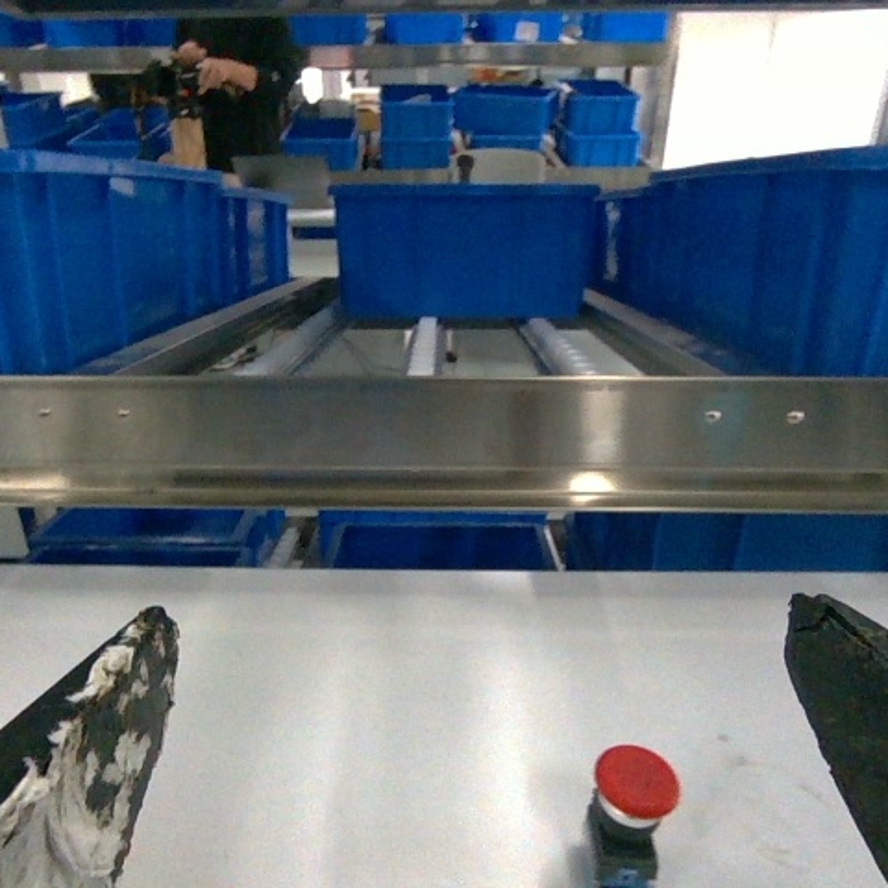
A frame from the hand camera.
How far should the end effector advance along its axis to be level with the red button near x=631, y=805?
A) 13.0 centimetres
B) 6.7 centimetres
C) 48.7 centimetres
D) 25.1 centimetres
A
Which direction along the image's vertical axis must the gripper shift to point at the red button near x=631, y=805?
A) up
B) down
B
how far left or right do the fingers have to go to be in line with the red button near x=631, y=805
A) right: 8.5 centimetres
B) left: 8.5 centimetres
A
